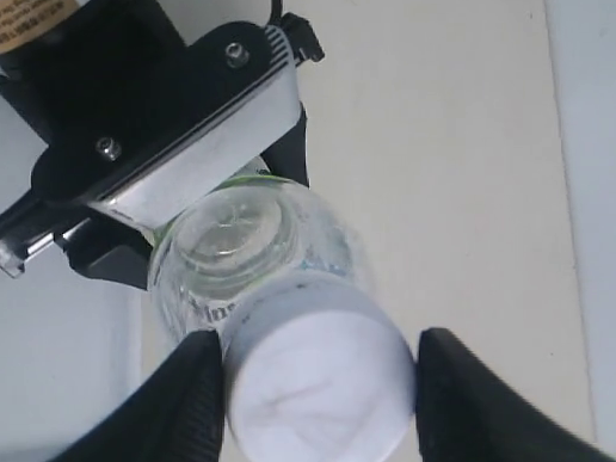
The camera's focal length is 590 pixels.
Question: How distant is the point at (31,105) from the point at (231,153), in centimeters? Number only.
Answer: 7.5

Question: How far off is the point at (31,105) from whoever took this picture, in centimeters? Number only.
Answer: 19.8

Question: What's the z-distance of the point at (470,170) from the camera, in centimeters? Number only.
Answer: 40.0

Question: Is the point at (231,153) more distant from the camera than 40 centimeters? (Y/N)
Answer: N

